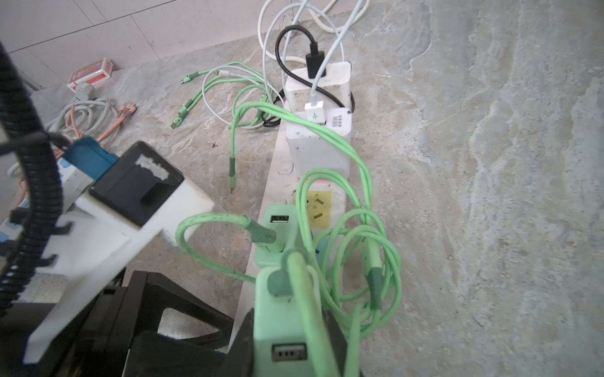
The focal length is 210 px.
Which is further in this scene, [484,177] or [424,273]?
[484,177]

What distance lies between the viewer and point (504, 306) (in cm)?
15.4

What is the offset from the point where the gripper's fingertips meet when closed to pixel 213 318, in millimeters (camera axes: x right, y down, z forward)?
(-58, 32, 69)

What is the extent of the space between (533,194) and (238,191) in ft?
0.927

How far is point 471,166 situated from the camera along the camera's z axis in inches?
8.14

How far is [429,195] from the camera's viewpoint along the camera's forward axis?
0.203 meters

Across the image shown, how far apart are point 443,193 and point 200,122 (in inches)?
13.31

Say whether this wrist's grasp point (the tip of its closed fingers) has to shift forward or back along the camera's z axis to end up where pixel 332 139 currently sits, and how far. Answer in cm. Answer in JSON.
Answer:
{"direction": "forward", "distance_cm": 5.4}

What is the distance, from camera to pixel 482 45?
0.277m

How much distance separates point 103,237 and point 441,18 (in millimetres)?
473

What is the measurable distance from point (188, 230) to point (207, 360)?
6.8 centimetres

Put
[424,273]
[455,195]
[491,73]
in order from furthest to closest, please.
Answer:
[491,73] > [455,195] > [424,273]

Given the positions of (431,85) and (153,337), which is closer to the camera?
(153,337)

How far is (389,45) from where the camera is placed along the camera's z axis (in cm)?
31.8

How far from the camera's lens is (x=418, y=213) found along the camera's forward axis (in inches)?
7.78

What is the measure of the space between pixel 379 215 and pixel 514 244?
10.2 cm

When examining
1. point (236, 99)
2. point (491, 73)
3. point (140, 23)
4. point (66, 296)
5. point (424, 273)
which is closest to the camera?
point (66, 296)

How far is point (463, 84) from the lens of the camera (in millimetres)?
254

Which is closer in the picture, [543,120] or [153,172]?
[153,172]

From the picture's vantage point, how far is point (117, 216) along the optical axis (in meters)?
0.095

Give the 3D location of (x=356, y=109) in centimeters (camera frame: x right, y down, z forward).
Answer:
(8.5, -11.4, 27.5)

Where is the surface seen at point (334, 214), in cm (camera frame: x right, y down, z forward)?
(3.7, 1.0, 18.3)

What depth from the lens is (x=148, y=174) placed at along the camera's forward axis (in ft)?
0.321

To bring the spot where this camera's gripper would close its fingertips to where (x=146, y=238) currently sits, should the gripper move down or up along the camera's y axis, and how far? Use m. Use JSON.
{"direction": "up", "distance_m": 0.035}

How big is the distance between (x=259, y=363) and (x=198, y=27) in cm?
58.8

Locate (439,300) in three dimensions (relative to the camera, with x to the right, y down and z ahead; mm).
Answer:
(115, 71, 164)

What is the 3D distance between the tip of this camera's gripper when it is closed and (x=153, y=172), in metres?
0.090
